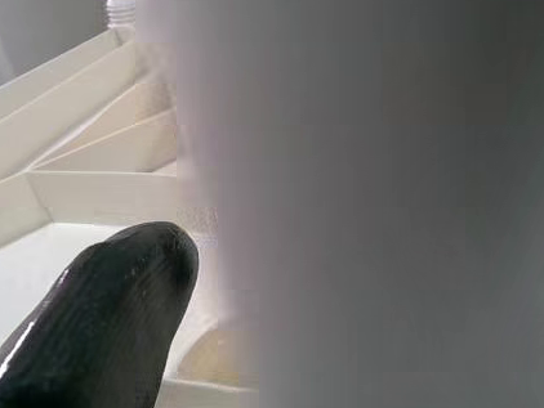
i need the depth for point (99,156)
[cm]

~31.7 centimeters.

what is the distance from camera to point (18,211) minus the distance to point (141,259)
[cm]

~22.5 centimeters.

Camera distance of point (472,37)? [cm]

~4.9 centimeters.

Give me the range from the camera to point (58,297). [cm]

~7.2 centimeters.

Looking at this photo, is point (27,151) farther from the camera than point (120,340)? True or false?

True.

